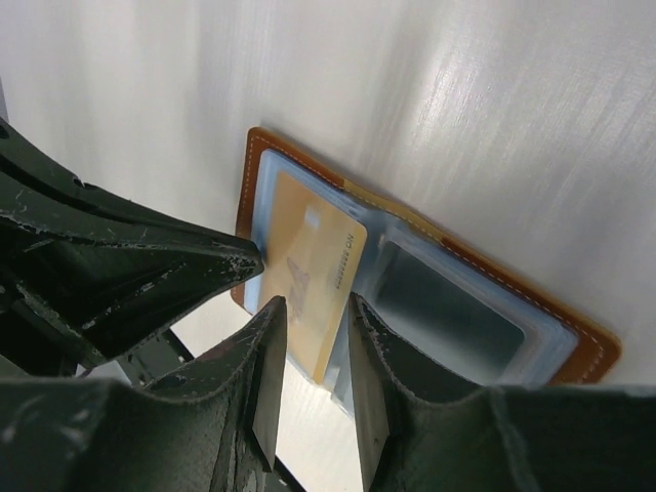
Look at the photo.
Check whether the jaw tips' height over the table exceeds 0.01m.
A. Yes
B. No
A.

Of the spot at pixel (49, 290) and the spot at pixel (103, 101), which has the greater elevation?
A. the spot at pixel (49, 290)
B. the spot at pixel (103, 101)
A.

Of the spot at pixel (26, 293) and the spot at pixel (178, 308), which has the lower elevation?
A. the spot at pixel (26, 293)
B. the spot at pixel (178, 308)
B.

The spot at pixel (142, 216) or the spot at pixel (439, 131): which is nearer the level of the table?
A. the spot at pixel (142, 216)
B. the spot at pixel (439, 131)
B.

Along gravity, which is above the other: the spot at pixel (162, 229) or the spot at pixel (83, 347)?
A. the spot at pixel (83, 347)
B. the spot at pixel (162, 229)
A.

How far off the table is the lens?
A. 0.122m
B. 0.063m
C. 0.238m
A.

